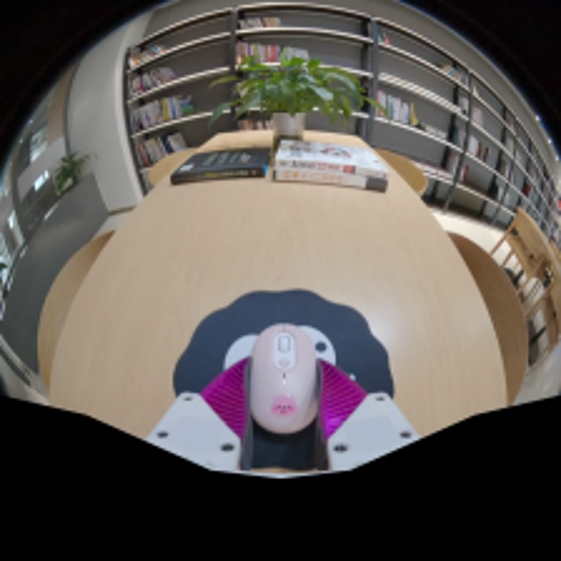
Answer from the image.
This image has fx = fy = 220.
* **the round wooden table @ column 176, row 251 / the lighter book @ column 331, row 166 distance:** 36.2 cm
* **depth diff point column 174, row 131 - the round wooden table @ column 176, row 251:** 135.3 cm
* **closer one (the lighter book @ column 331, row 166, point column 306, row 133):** the lighter book @ column 331, row 166
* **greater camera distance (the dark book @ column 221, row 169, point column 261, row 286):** the dark book @ column 221, row 169
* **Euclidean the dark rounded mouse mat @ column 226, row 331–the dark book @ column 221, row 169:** 40.9 cm
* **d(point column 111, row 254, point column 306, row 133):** 90.7 cm
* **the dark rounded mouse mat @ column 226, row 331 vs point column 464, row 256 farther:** point column 464, row 256
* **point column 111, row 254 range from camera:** 32.3 cm
